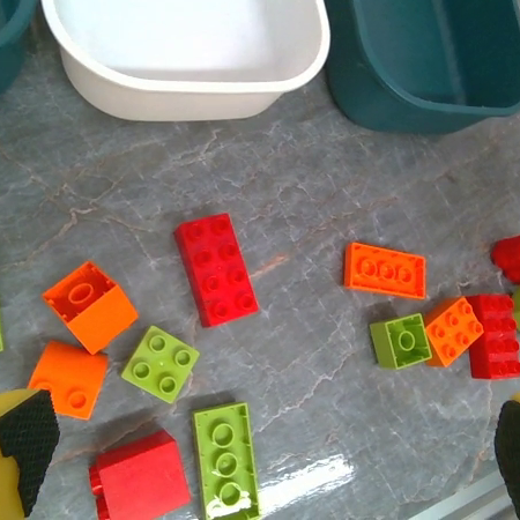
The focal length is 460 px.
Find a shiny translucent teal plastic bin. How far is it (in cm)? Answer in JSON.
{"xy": [429, 58], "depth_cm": 40.4}
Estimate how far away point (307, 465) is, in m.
0.286
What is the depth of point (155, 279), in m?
0.273
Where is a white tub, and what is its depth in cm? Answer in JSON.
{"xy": [166, 43], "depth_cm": 30.7}
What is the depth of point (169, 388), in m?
0.245
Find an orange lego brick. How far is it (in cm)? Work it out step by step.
Location: (374, 270)
Edges: (382, 292), (389, 250)
Apparent size = sqrt((389 - 382)^2 + (292 - 250)^2) = 43 px
Physical size: about 3.1 cm
Depth = focal length * physical size / apparent size = 460 * 3.1 / 43 = 33.2 cm
